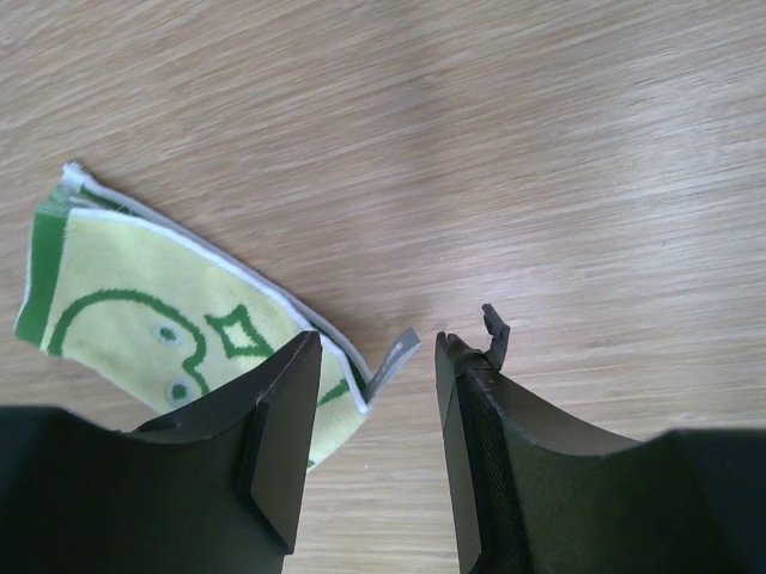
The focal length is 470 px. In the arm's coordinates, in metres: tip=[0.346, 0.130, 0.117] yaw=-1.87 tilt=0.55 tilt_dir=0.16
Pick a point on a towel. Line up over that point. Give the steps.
Towel: at (132, 298)
Going straight down, the gripper lands at: (433, 247)
Error right in the picture ≈ -0.192 m
Error up in the picture ≈ -0.048 m
Picture right, in the arm's axes = (cos(yaw), sin(yaw)) = (cos(-1.87), sin(-1.87)) = (-0.295, -0.956)
Picture up, in the arm's axes = (-sin(yaw), cos(yaw)) = (0.956, -0.295)
Move = error right · picture right + error up · picture up = -0.192 · (-0.295, -0.956) + (-0.048) · (0.956, -0.295) = (0.011, 0.198) m
Target = tip + move = (0.346, 0.130) + (0.011, 0.198) = (0.357, 0.328) m
Length of the move = √(0.011² + 0.198²) = 0.198 m
Lined up before the move (within 0.02 m)? 0.198 ≥ 0.02, so no
